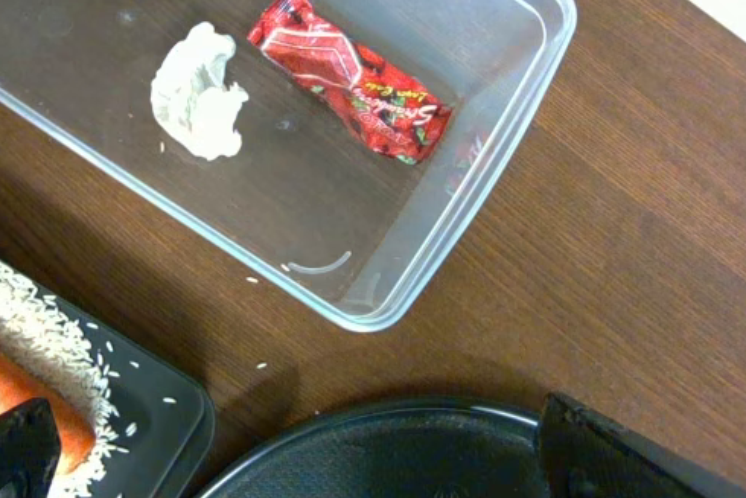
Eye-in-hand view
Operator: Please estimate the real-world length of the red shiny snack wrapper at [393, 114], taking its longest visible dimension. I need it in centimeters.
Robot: 13.4 cm.
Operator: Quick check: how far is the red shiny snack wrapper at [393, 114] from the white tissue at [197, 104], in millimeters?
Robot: 118 mm.
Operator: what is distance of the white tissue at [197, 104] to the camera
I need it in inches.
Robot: 10.7 in.
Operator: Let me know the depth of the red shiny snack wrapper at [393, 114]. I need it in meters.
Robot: 0.304 m.
